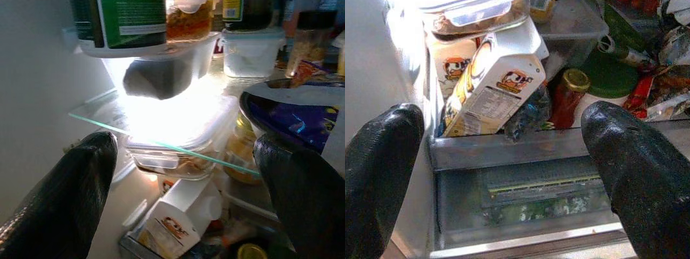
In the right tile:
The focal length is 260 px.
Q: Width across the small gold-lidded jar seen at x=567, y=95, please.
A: 3.9 cm.
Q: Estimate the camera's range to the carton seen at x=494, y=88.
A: 32.0 cm.
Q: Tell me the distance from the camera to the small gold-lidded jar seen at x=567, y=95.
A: 36.6 cm.
